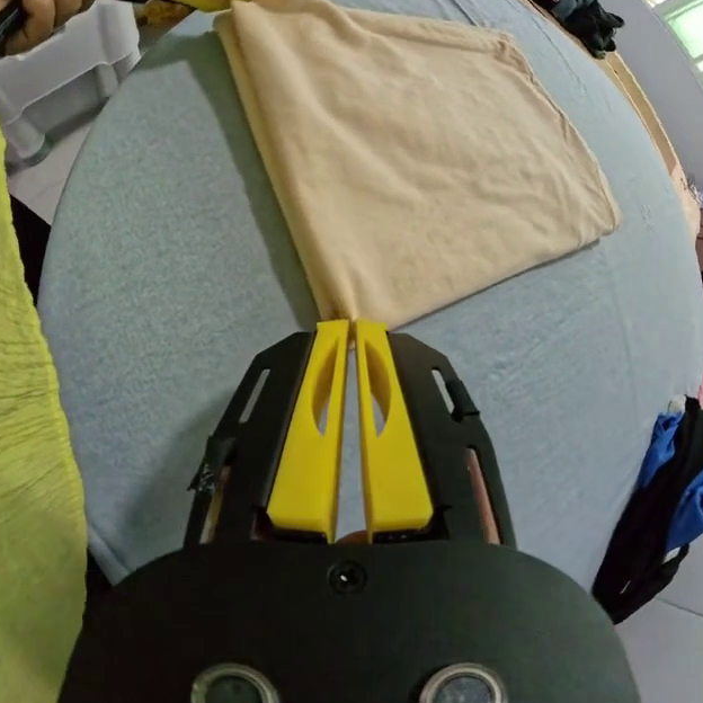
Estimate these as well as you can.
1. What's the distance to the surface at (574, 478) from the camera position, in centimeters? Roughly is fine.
36 cm
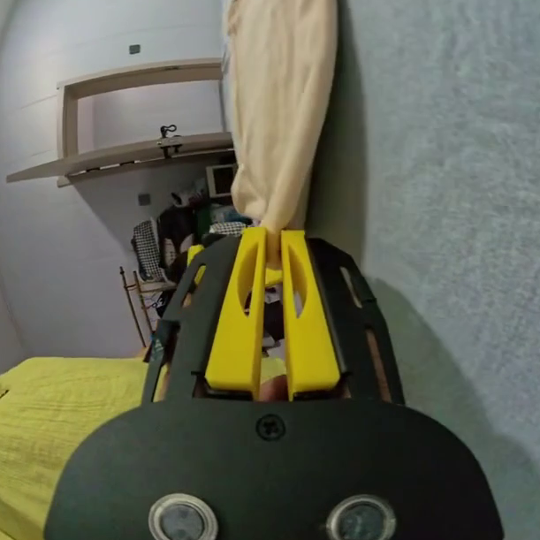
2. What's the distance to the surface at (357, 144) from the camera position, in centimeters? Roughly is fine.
16 cm
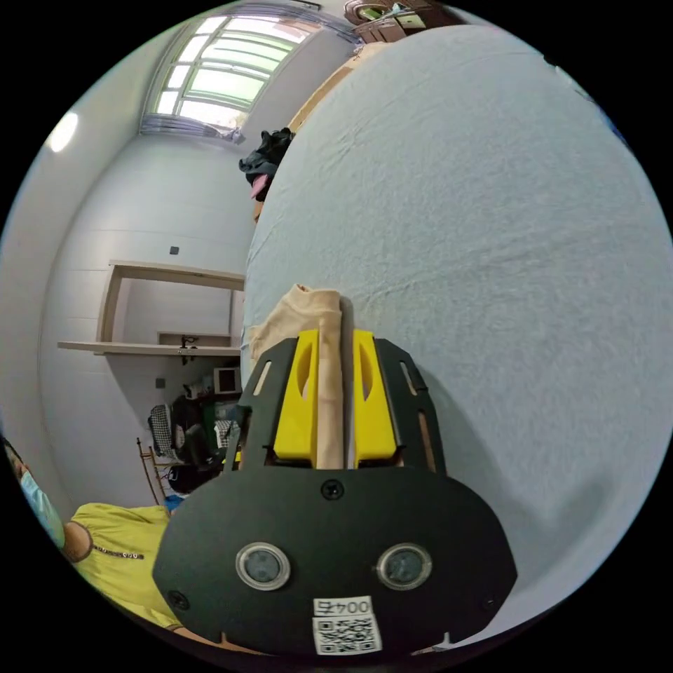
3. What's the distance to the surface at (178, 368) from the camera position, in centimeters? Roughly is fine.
171 cm
